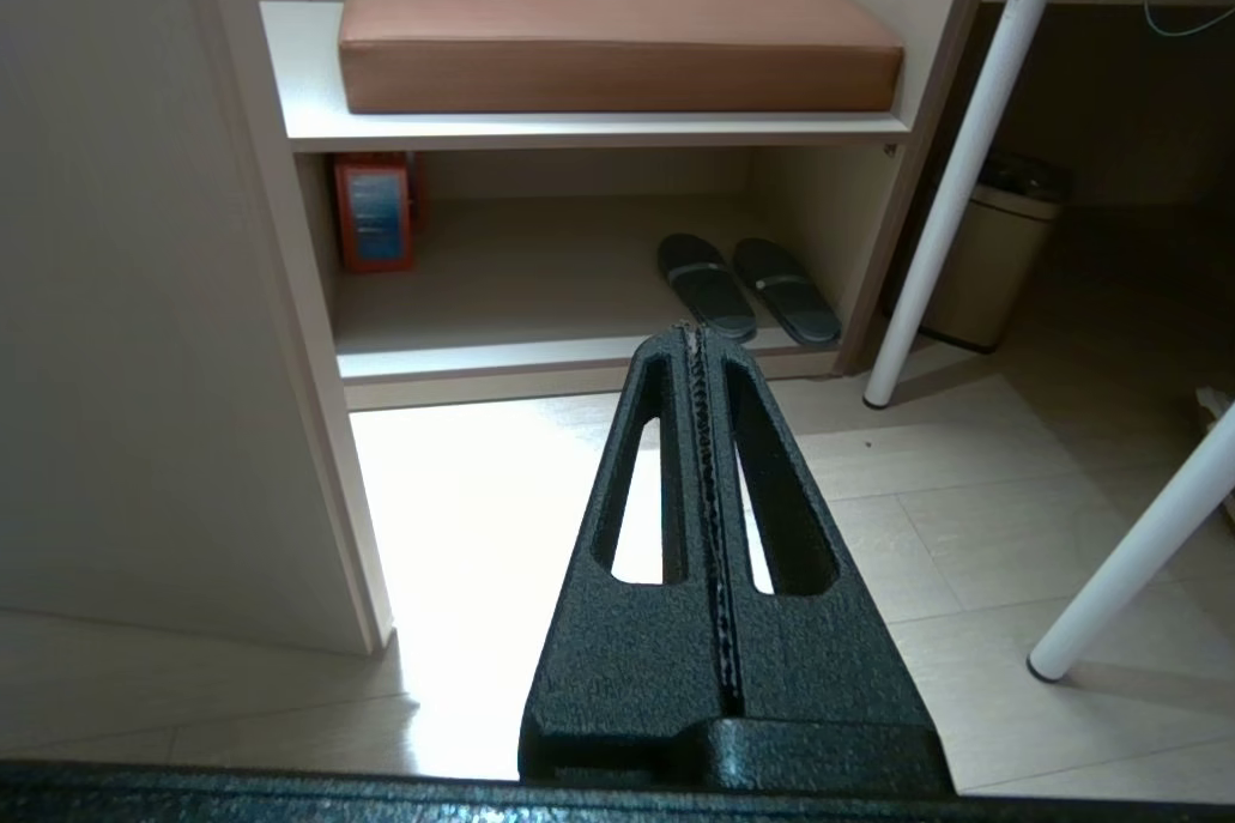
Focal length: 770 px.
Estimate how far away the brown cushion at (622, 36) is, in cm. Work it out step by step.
Physical size ≈ 68.5 cm
Edge pixels: (340, 36), (894, 36)
Size in pixels = 894 - 340 = 554 px
Depth = focal length × physical size / size in pixels = 770 × 68.5 / 554 = 95.2 cm
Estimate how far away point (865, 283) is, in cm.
116.7
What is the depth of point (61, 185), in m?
0.485
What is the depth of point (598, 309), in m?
1.243
